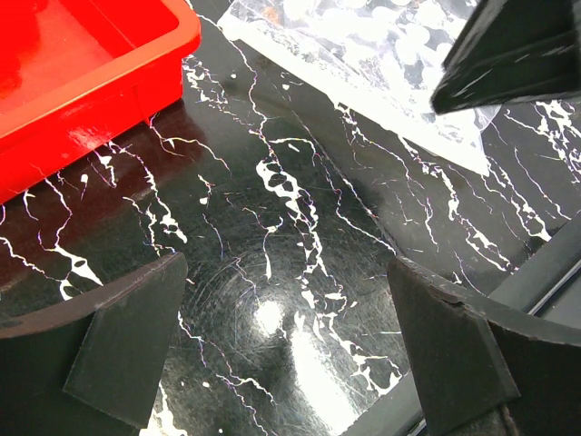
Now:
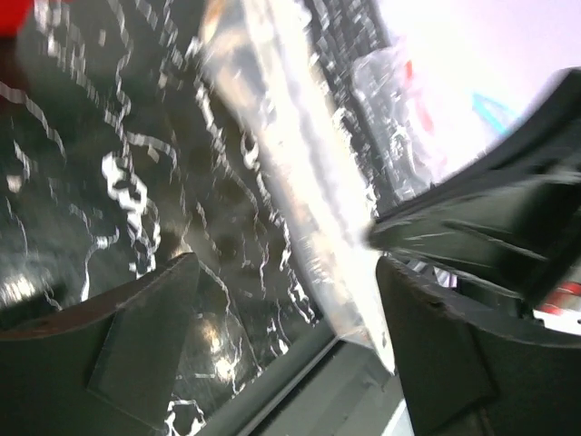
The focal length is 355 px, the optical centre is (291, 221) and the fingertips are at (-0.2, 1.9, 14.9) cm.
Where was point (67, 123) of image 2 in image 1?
[225, 146]
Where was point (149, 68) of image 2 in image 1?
[272, 83]
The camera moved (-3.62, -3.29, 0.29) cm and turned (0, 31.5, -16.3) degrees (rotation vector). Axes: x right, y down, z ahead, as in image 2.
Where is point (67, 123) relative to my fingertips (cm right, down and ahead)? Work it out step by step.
In image 1: (225, 146)
Lens distortion: small
Without the rotation = (225, 146) rotated by (0, -31.5, 16.3) degrees = (11, 70)
Shift in x = 11 - 67 = -56 px
Pixels from centre = 11 - 291 = -280 px
Depth = (focal length * move right - pixels from centre * move ahead) / shift = (355 * (-3.62) - (-280) * 0.29) / (-56) = (-1285.1 - (-81.2)) / (-56) = -1203.9 / (-56) = 21.5 cm
Right of the camera ≈ -13.7 cm
Down from the camera ≈ -6.0 cm
From the fingertips = (right, down, depth) - fingertips = (-13.7, -6.0, 21.5) - (-0.2, 1.9, 14.9) = (-13.5, -7.9, 6.6) cm
Would closing now pinch that exact spot? no
